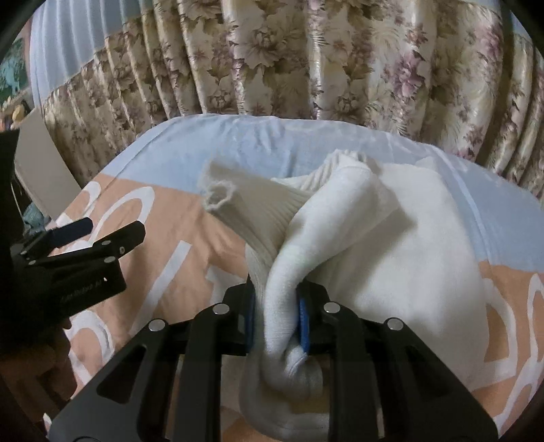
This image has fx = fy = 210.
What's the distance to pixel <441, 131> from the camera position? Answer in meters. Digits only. 0.414
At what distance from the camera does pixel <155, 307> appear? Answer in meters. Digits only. 0.152
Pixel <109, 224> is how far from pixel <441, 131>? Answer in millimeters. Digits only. 774
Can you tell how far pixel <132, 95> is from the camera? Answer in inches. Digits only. 24.6
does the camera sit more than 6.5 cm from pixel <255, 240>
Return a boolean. True
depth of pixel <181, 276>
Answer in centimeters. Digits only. 17.3
